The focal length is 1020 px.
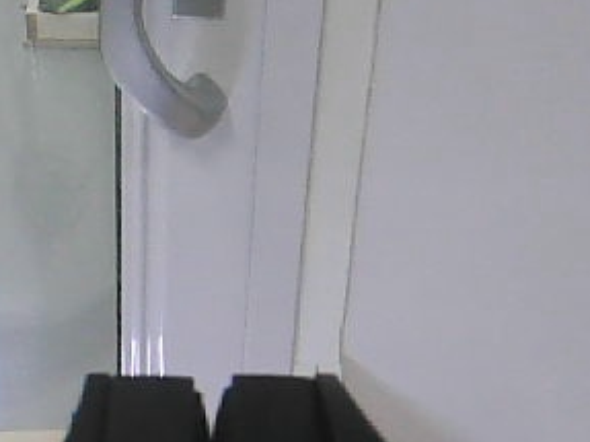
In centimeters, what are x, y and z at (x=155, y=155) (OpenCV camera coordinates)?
(-7.8, -3.6, 56.5)

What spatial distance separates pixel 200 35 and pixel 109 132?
8.3 cm

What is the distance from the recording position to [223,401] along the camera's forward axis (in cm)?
10.9

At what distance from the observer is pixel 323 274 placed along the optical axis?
630 millimetres

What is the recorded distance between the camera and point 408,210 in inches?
24.28

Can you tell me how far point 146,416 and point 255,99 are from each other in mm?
465

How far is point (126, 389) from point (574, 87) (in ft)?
1.72

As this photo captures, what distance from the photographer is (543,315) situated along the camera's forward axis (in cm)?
66.9

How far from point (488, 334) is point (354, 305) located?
0.09 meters

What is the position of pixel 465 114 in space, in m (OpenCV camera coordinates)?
(0.096, -0.061, 0.590)

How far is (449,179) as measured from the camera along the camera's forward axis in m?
0.61

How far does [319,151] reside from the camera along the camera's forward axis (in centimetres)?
58.7

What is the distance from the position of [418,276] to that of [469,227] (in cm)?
4.4

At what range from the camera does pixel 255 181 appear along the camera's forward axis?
58.4 centimetres

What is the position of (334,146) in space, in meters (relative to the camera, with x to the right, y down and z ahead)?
(0.022, -0.042, 0.587)

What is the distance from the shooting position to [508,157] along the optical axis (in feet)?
2.00

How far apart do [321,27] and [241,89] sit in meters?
0.05

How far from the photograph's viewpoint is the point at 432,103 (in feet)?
1.91
